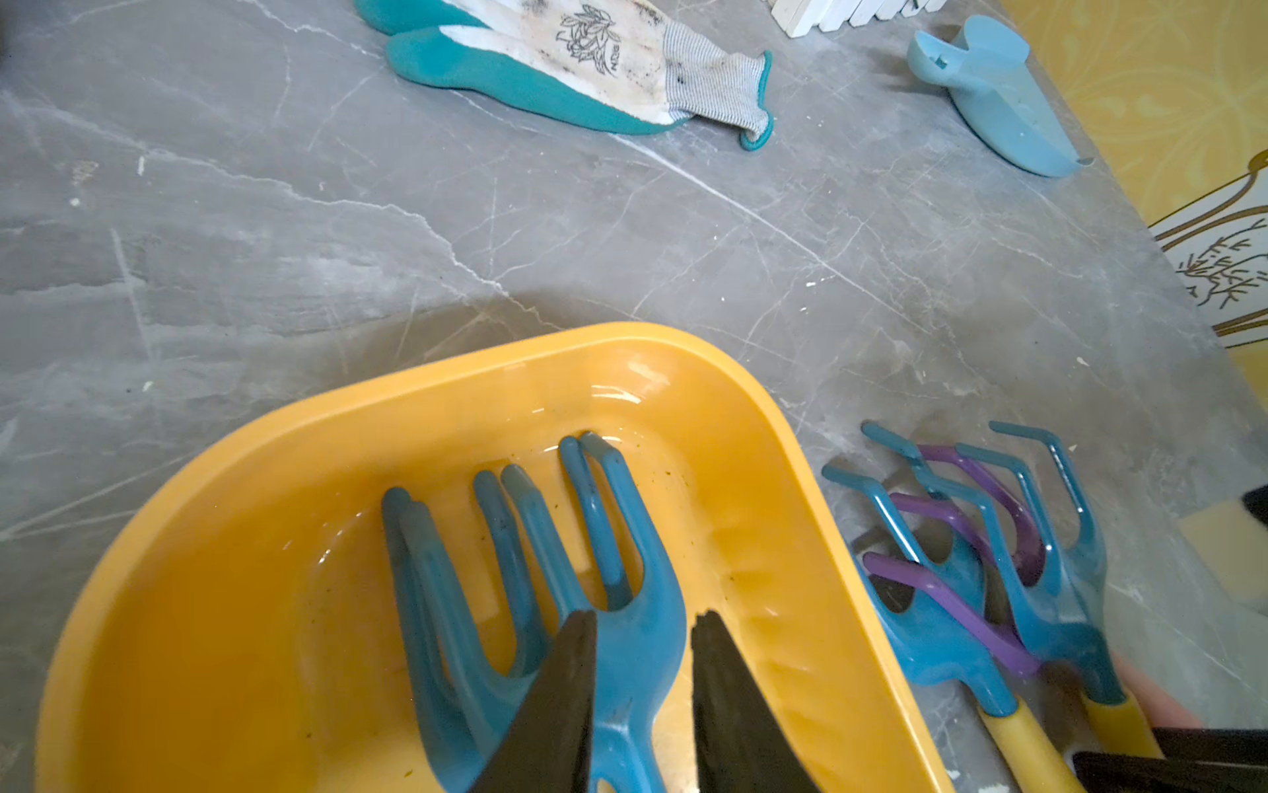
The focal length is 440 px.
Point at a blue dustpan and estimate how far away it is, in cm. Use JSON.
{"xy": [1006, 130], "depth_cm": 33.5}
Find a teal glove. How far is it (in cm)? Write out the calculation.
Location: (601, 64)
Endpoints: (391, 36), (765, 83)
Span in the image = √((765 − 391)² + (83 − 36)²) = 377 px
Physical span ≈ 20.3 cm
Depth = focal length × physical span / span in the image = 440 × 20.3 / 377 = 23.7 cm
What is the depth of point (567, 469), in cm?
17.3
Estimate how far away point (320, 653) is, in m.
0.136
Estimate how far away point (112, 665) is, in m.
0.081
